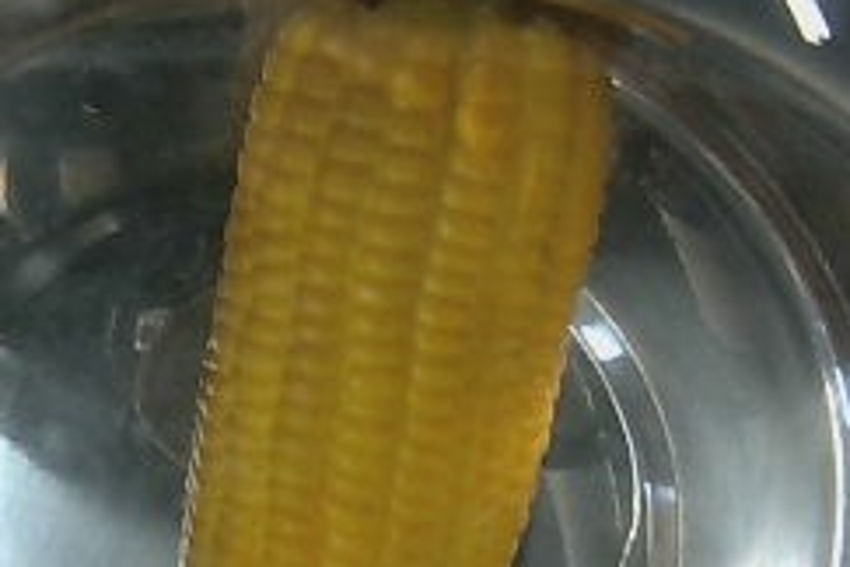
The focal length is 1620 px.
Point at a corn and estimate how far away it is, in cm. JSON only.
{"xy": [431, 131], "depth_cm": 20.3}
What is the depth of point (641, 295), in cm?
26.3
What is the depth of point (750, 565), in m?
0.278
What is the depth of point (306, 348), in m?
0.217
